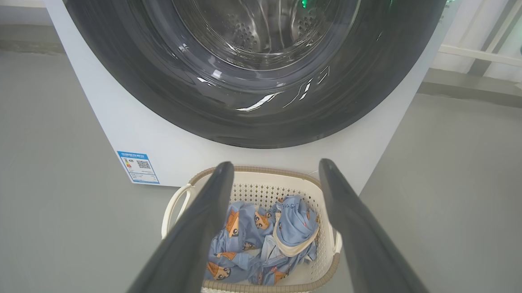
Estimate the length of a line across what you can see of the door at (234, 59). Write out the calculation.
Real span ≈ 43.9 cm
Edges: (98, 59), (417, 59)
Span in the image = 417 − 98 = 319 px
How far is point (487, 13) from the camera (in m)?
1.020
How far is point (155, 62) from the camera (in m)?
0.326
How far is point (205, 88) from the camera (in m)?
0.351
